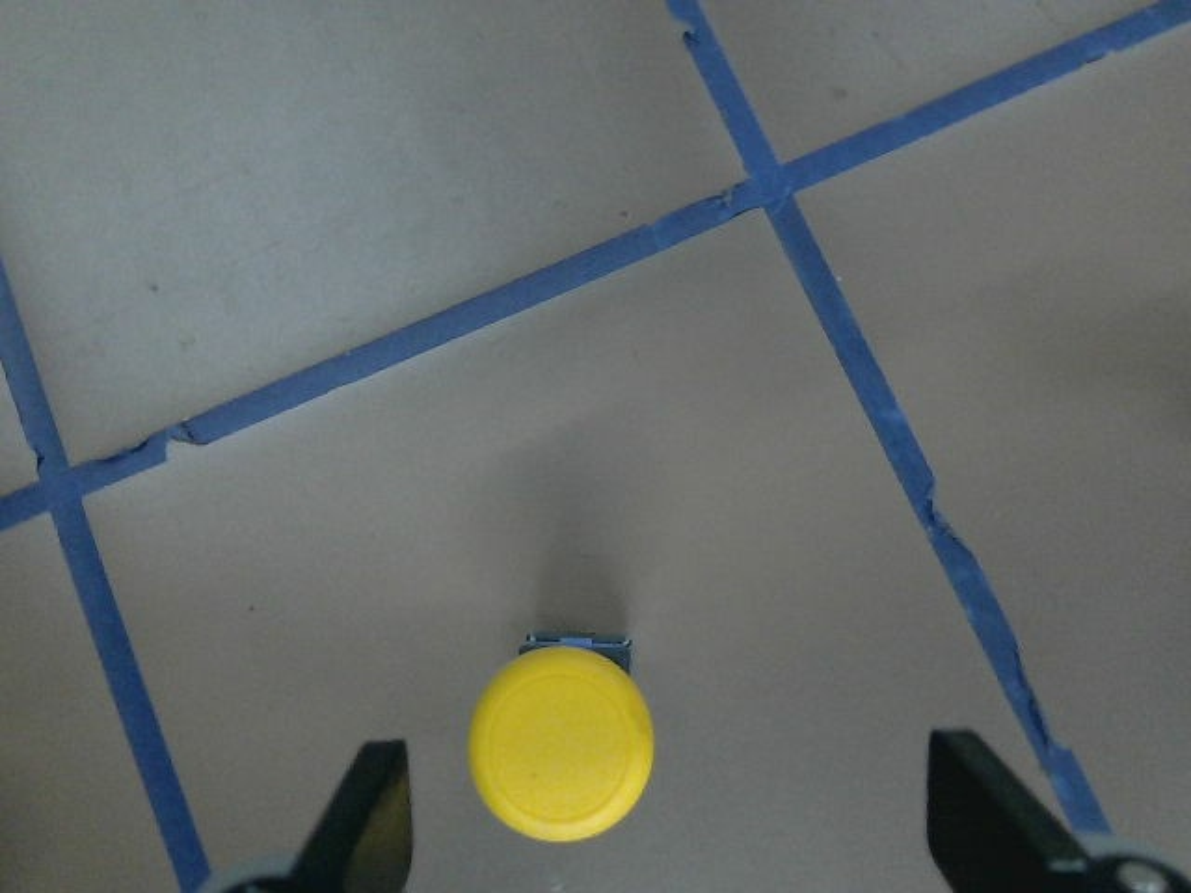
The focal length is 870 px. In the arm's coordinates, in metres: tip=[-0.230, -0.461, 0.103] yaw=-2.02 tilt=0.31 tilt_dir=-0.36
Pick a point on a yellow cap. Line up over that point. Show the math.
Yellow cap: pixel (561, 748)
Spot straight below the gripper: (659, 740)
Gap right in the picture ≈ -0.020 m
Gap up in the picture ≈ -0.002 m
Picture right, in the arm's axes = (cos(yaw), sin(yaw)) = (cos(-2.02), sin(-2.02)) = (-0.434, -0.901)
Picture up, in the arm's axes = (-sin(yaw), cos(yaw)) = (0.901, -0.434)
Move = gap right · picture right + gap up · picture up = -0.020 · (-0.434, -0.901) + (-0.002) · (0.901, -0.434) = (0.007, 0.019) m
Goal = tip + move = (-0.230, -0.461) + (0.007, 0.019) = (-0.223, -0.442) m
Length of the move = √(0.007² + 0.019²) = 0.02025 m
Lined up to begin with (within 0.02 m)? 0.02025 ≥ 0.02, so no
